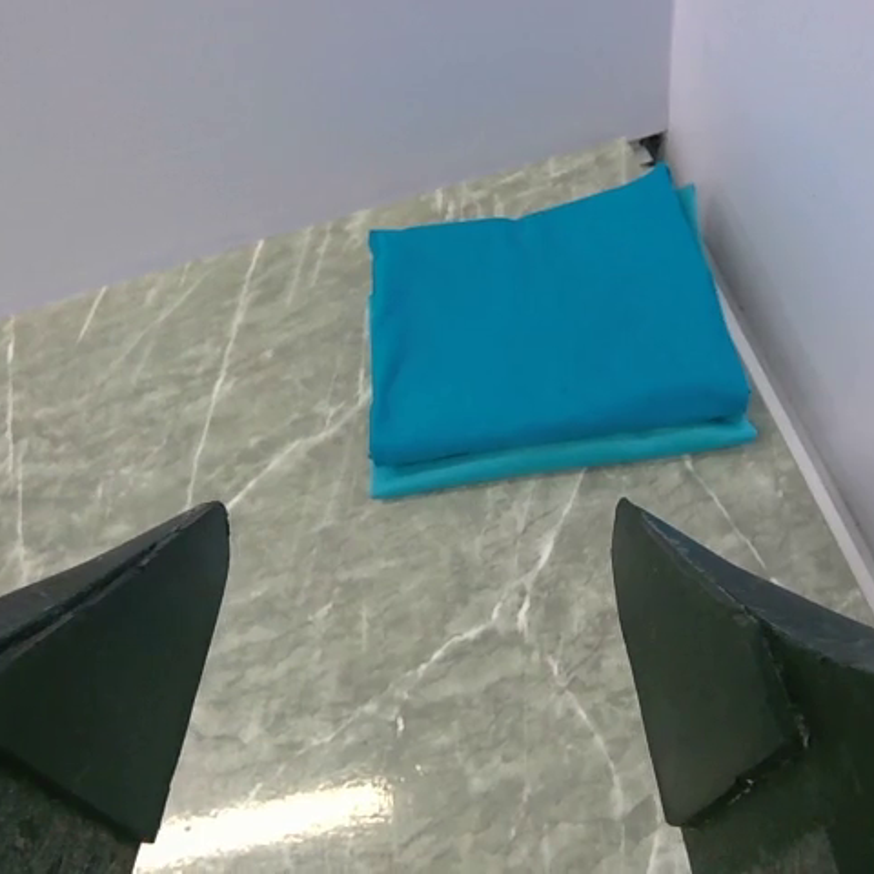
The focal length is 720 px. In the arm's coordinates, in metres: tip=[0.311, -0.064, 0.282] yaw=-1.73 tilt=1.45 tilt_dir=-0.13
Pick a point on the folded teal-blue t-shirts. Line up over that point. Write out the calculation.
Folded teal-blue t-shirts: pixel (538, 328)
Going straight down, the gripper lands at: (548, 744)
Error right in the picture: about 0.015 m
Error up in the picture: about 0.245 m
Picture right, in the arm's axes = (cos(yaw), sin(yaw)) = (cos(-1.73), sin(-1.73)) = (-0.159, -0.987)
Picture up, in the arm's axes = (-sin(yaw), cos(yaw)) = (0.987, -0.159)
Move = error right * picture right + error up * picture up = 0.015 * (-0.159, -0.987) + 0.245 * (0.987, -0.159) = (0.239, -0.054) m
New position = tip + move = (0.311, -0.064) + (0.239, -0.054) = (0.550, -0.118) m
Distance to move = sqrt(0.239^2 + (-0.054)^2) = 0.245 m
Already lined up (within 0.02 m)? 0.245 >= 0.02, so no
